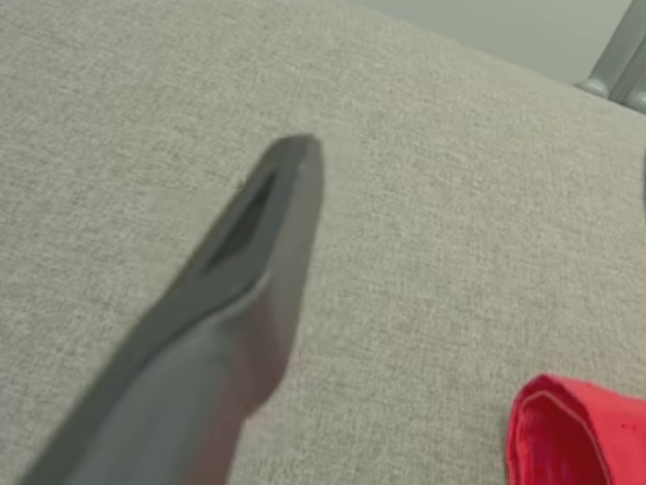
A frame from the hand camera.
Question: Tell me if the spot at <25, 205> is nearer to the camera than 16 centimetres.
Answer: no

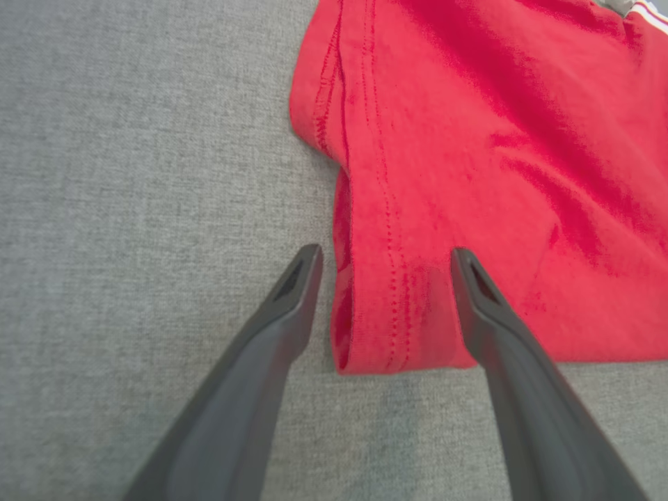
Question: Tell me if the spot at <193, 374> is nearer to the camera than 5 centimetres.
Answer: no

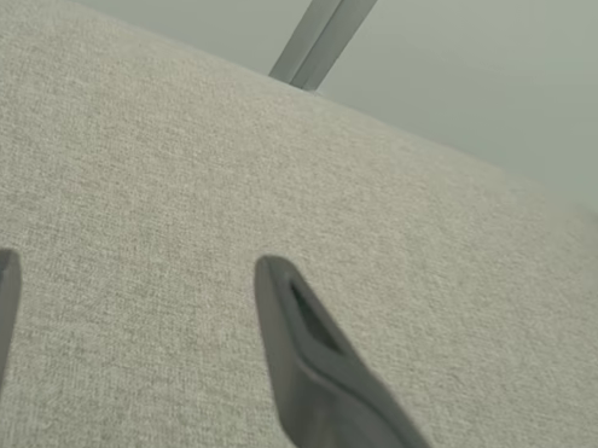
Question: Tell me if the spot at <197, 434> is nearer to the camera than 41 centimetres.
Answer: yes

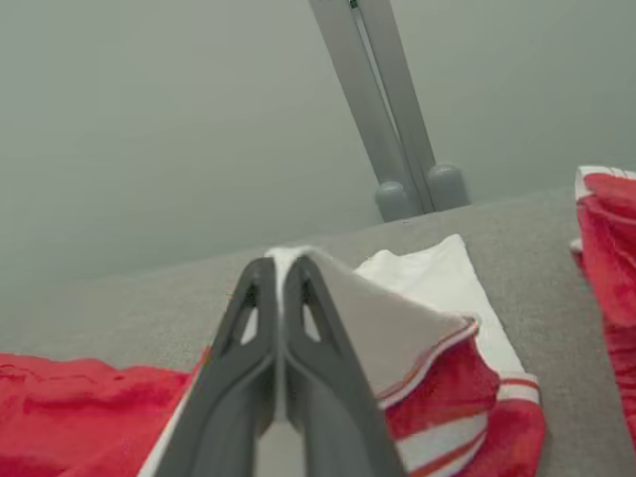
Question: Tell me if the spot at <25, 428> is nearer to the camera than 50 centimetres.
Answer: yes

